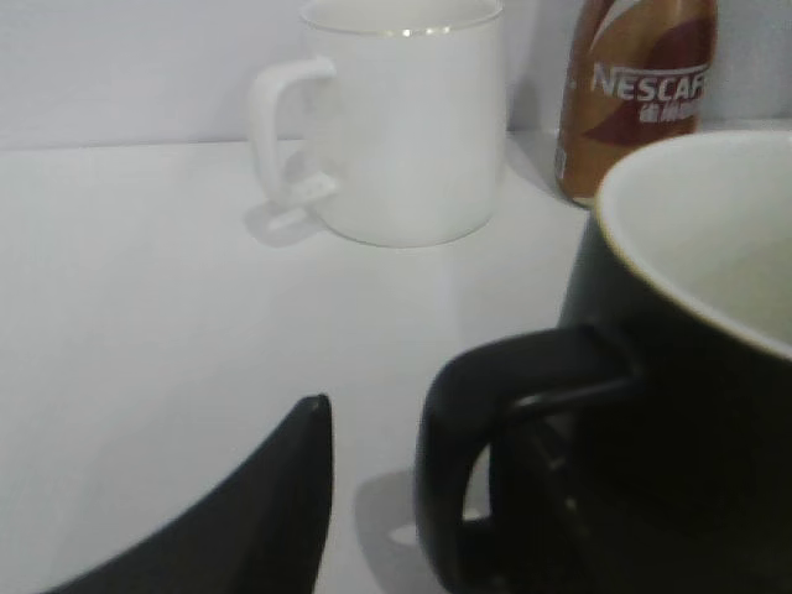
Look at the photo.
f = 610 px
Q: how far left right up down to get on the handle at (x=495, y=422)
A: 1.2 centimeters right, 2.3 centimeters up.
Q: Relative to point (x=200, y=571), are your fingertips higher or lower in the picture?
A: Higher.
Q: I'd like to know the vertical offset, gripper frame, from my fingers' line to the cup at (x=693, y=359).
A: 3.7 centimeters up.
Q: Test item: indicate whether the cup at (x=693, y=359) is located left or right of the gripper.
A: Right.
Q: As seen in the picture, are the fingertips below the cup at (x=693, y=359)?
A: Yes.
